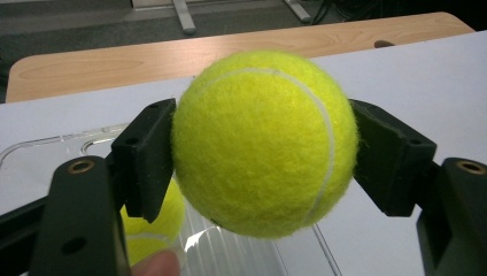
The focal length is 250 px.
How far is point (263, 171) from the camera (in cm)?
7.6
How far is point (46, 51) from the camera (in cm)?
120.9
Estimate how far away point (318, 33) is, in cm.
43.2
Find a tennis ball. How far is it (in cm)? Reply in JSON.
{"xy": [264, 139], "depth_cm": 7.4}
